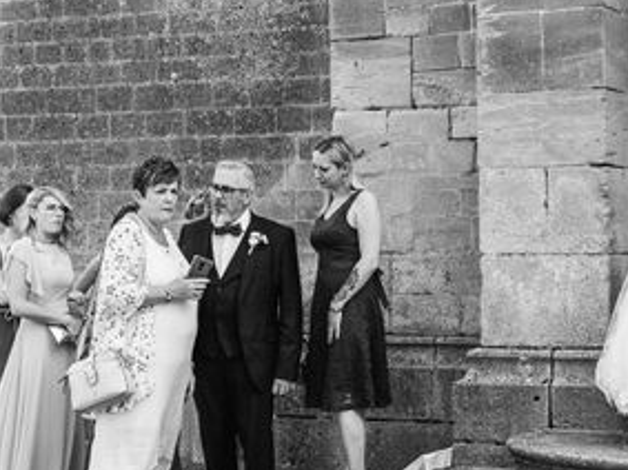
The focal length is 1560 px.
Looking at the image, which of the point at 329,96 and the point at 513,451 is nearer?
the point at 513,451

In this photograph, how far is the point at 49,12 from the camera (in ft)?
37.9

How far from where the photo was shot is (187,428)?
1068 cm

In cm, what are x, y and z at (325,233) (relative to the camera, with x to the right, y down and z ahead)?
(6, -1, 790)

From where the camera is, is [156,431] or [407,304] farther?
[407,304]

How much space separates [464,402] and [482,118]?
1.36 m

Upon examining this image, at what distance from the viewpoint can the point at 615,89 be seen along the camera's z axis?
288 inches

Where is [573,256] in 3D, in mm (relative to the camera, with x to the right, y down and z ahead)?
(1216, 100, 7270)

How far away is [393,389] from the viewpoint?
890 cm

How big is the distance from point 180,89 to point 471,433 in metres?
4.48

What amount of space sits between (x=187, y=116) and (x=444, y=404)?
3.27m

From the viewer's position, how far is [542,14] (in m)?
7.30

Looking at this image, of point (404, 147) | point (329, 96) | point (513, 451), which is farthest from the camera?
point (329, 96)

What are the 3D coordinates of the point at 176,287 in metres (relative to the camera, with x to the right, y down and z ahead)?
(-0.61, 0.23, 6.93)

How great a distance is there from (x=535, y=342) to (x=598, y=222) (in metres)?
0.64

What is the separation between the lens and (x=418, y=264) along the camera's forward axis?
29.1ft

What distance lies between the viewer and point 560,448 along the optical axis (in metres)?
6.45

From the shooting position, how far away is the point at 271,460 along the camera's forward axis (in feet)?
24.3

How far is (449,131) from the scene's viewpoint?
8721 millimetres

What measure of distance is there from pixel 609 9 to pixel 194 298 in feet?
7.75

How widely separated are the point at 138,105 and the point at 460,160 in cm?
327

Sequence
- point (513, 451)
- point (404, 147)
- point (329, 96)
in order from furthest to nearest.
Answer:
point (329, 96)
point (404, 147)
point (513, 451)
